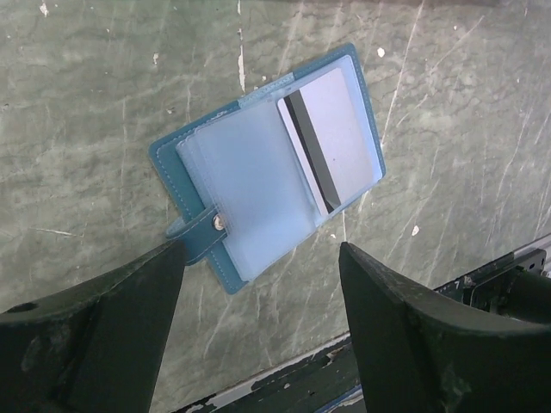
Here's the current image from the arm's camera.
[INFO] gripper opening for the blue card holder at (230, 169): 96 mm
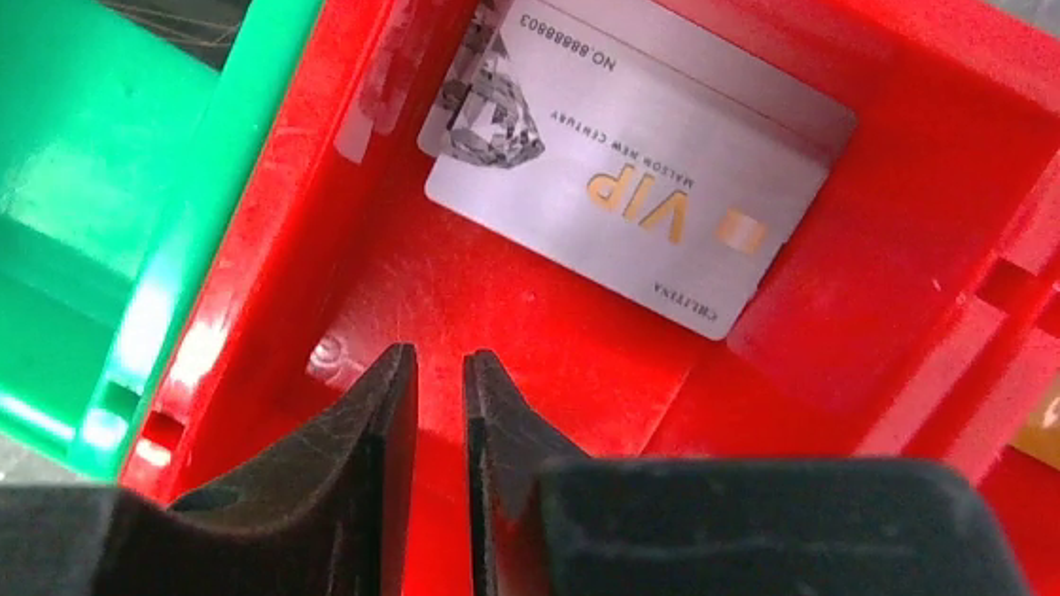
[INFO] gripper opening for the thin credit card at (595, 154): 55 mm
